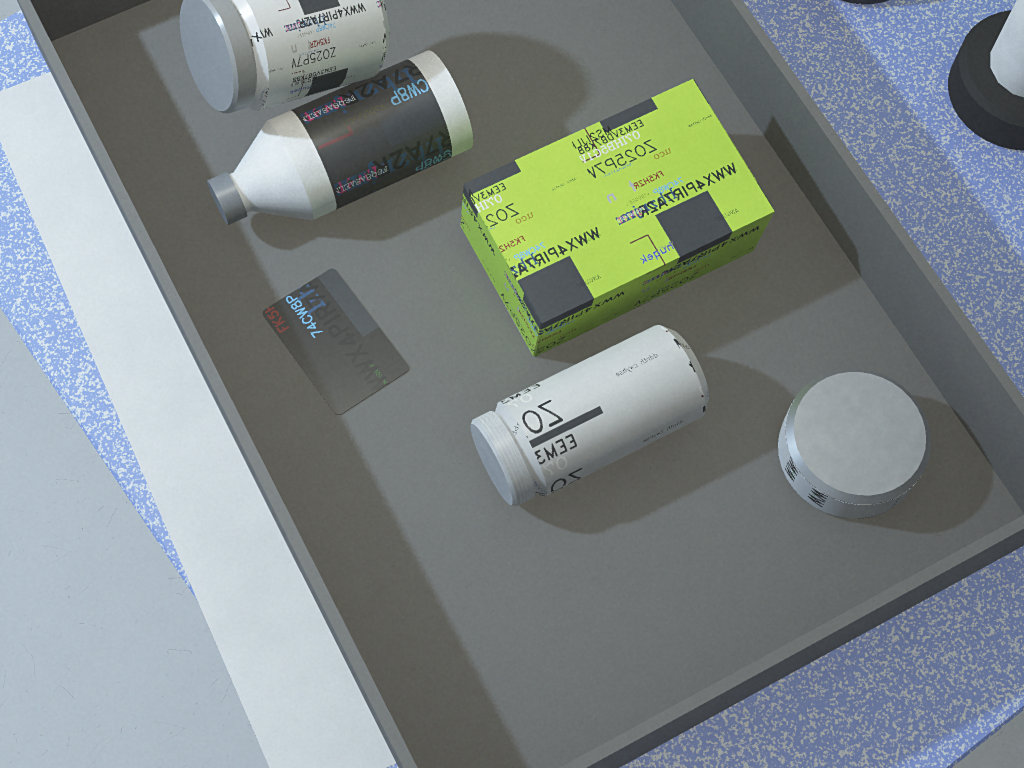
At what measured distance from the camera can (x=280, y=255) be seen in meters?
1.008

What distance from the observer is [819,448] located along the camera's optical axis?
0.926 metres

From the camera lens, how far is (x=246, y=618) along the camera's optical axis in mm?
920

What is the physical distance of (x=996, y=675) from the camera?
91.4 cm

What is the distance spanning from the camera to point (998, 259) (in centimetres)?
101.8

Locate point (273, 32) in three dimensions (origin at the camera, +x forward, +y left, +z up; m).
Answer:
(0.914, 0.136, 0.201)

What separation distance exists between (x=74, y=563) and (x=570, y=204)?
915 mm

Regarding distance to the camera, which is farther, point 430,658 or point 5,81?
point 5,81

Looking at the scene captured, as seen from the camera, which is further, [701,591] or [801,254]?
[801,254]

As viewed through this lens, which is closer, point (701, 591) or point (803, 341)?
point (701, 591)

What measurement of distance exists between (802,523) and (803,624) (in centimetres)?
6.1

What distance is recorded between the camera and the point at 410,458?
0.957m

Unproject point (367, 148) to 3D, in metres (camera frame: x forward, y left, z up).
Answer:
(0.972, 0.088, 0.143)

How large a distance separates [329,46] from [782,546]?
39.5 centimetres

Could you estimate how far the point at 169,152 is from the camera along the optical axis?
103.6 cm

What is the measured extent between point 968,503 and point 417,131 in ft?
1.313

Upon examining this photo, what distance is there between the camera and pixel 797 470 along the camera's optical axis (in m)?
0.927
